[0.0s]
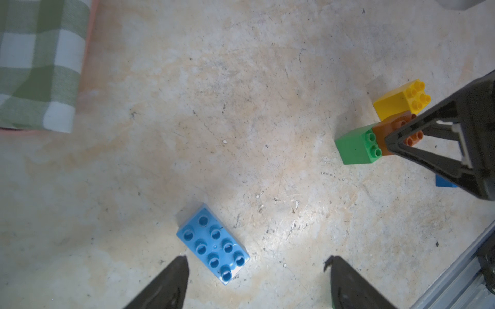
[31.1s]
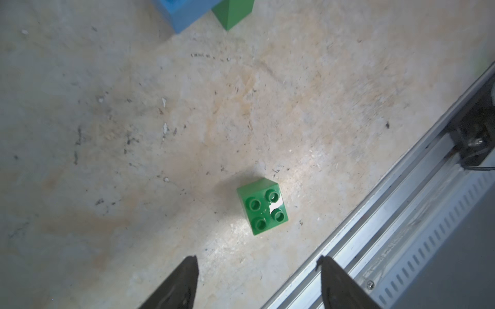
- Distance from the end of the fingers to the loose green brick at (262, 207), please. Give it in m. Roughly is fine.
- Approximately 0.04 m.
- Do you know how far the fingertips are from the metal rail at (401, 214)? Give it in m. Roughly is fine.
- 0.22 m away.
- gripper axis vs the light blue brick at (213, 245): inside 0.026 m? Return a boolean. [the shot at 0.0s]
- false
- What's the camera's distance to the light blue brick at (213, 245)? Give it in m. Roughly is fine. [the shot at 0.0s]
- The depth is 0.15 m.
